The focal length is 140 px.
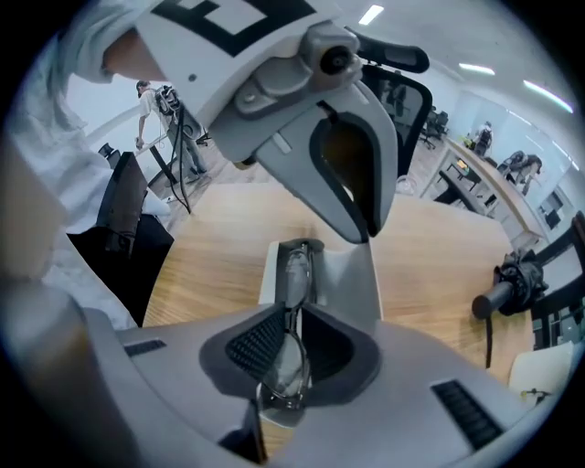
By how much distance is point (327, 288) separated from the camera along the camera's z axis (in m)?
0.13

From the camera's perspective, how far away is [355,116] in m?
0.08

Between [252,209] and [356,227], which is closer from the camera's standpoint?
[356,227]

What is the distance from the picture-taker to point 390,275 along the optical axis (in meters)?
0.13

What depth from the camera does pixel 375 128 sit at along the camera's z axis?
0.283 feet

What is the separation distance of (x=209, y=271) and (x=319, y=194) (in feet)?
0.49

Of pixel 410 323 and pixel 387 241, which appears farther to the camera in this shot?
pixel 387 241

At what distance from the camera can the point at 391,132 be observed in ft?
0.29

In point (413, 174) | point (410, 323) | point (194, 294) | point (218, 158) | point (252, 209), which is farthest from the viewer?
point (218, 158)

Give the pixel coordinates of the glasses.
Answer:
[292, 274]

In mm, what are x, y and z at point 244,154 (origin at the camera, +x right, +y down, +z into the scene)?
(-35, -56, 84)

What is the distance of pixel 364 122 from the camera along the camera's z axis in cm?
8.4

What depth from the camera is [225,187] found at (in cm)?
23.5

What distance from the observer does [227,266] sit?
0.492 ft

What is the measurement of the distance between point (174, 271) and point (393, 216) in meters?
0.32

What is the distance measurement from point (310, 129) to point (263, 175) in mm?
1725

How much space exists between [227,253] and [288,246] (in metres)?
0.08

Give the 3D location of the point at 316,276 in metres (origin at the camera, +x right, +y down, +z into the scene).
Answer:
(0.022, 0.043, 0.136)
